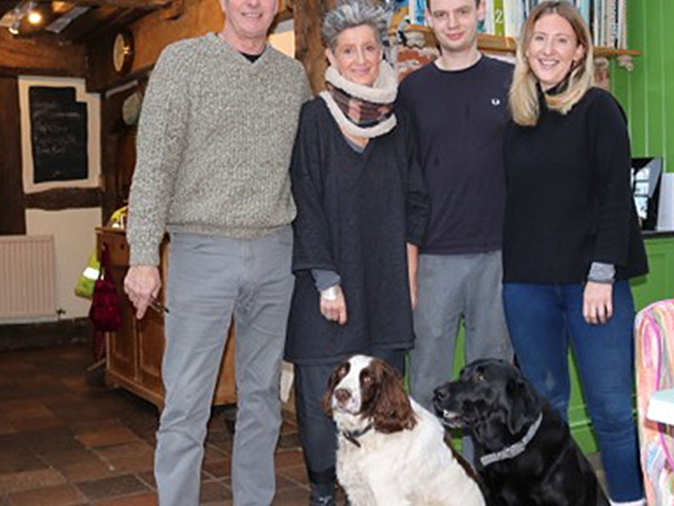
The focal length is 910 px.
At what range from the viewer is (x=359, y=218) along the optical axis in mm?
2629

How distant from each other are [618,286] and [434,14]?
3.10 feet

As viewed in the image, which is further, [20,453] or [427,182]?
[20,453]

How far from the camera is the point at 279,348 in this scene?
106 inches

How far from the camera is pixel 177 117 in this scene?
2.47 meters

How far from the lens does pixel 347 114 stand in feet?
8.41

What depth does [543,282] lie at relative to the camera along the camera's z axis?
2556 mm

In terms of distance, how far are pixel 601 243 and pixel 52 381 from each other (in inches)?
164

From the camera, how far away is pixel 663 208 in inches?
168

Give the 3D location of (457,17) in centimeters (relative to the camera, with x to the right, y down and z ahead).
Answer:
(35, -68, 264)

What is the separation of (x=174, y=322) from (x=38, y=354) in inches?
179

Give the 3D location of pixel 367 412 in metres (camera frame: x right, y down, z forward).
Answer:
(0.08, 0.43, 2.45)

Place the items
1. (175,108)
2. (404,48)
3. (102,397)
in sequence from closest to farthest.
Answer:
(175,108) → (404,48) → (102,397)

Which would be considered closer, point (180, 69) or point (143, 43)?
point (180, 69)

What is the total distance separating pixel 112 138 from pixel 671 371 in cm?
618

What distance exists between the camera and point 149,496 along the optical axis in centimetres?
346

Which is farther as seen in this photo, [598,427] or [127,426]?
[127,426]

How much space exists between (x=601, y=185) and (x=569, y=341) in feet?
2.39

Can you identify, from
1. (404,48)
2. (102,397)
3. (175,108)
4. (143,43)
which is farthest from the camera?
(143,43)

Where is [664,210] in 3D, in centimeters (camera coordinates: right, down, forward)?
(154, -20, 427)

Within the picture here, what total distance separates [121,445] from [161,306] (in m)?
0.78

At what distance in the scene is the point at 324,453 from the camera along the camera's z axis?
281 centimetres

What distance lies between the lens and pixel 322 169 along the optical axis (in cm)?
260
